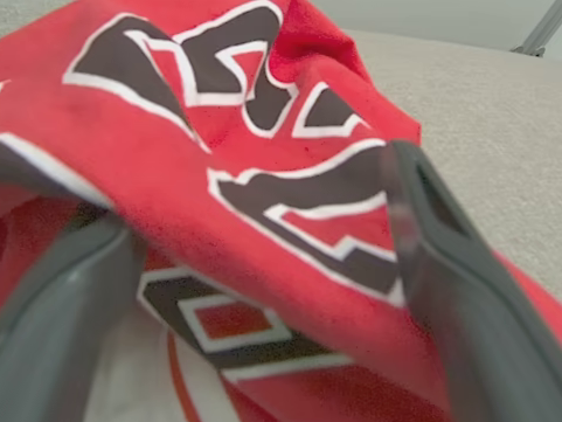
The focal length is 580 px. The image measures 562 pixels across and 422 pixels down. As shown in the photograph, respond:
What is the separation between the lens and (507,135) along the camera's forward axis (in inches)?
14.34

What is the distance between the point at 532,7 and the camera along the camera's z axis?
40.99 inches

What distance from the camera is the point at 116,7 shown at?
4.95 inches

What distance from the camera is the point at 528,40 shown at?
3.690ft

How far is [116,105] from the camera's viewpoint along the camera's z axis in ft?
0.337

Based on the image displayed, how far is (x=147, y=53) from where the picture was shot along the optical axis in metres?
0.116

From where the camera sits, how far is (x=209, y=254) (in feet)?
0.311

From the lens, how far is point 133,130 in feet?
0.329

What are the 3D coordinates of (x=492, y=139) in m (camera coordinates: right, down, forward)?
(0.130, -0.044, 0.351)

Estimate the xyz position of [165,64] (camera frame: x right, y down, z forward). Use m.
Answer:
(-0.025, -0.031, 0.119)

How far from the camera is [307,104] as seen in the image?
0.455 ft
